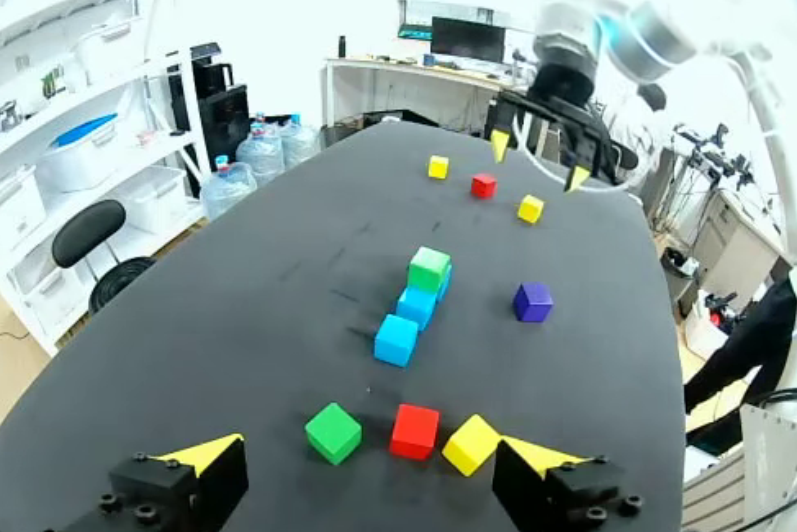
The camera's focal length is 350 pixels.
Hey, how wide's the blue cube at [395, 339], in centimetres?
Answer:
3.3 cm.
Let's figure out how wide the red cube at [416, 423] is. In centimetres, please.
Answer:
3.1 cm.
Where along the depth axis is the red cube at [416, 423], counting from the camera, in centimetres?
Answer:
23.9 cm.
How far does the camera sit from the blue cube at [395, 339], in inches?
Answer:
11.4 in.
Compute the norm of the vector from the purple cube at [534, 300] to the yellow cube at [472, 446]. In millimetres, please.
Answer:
177 mm.
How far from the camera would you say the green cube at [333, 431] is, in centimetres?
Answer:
23.3 cm.
